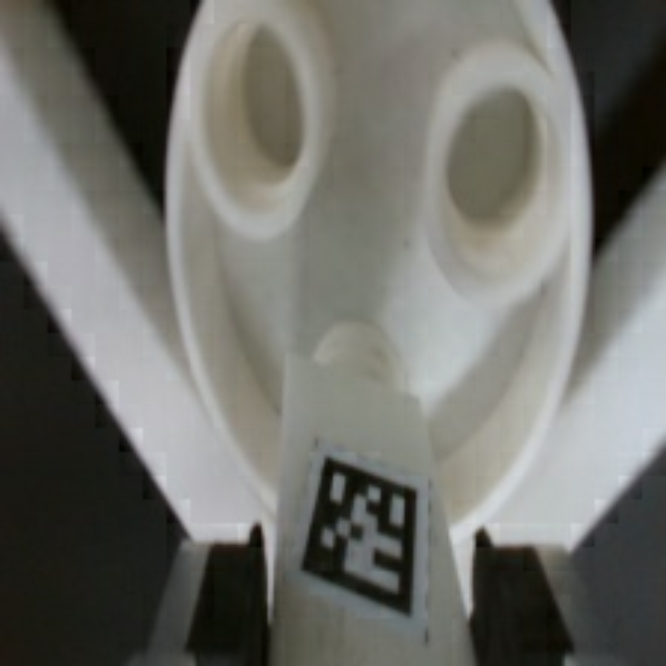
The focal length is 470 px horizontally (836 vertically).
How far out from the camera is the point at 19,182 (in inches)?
5.03

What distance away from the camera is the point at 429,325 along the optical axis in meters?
0.142

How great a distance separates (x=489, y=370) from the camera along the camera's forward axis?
0.138 metres

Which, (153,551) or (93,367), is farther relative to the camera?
(153,551)

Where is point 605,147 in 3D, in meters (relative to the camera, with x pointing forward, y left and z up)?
(0.134, -0.076, 0.029)

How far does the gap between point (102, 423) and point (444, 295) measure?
0.407 feet

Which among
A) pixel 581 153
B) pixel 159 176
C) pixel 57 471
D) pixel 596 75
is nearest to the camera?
pixel 581 153

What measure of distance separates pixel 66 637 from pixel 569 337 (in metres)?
0.196

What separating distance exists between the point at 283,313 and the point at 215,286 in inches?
0.83

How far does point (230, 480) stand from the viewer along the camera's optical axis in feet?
0.447

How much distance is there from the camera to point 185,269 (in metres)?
0.128

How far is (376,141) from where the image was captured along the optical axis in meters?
0.135

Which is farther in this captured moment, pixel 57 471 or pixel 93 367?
pixel 57 471

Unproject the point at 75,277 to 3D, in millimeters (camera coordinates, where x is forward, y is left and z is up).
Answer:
(130, 72, 8)

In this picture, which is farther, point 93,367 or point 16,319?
point 16,319

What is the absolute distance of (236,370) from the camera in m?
0.144

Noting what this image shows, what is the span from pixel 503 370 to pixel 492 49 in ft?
0.167

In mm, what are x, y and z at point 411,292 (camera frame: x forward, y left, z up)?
(141, -22, 6)

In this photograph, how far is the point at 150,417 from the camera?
0.135m

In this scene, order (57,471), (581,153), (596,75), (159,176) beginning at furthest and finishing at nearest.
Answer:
(57,471), (159,176), (596,75), (581,153)

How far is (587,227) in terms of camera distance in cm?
11.2
